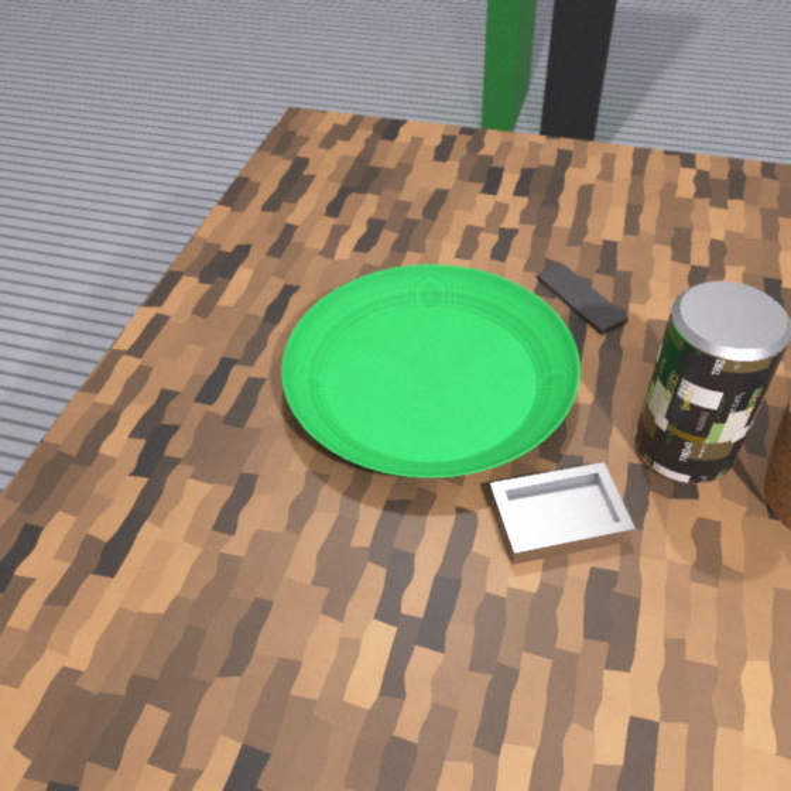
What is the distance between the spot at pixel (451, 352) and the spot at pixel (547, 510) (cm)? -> 16
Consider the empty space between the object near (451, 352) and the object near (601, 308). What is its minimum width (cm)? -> 4
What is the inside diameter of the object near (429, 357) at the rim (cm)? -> 21
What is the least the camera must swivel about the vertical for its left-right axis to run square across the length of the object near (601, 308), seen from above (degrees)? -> 29
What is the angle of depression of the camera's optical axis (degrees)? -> 48
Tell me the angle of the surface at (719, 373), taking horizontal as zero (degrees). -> 90
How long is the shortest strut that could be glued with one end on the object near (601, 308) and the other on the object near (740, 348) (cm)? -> 9
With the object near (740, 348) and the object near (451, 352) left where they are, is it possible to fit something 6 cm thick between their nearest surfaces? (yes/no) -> No
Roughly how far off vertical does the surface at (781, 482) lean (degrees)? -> 7
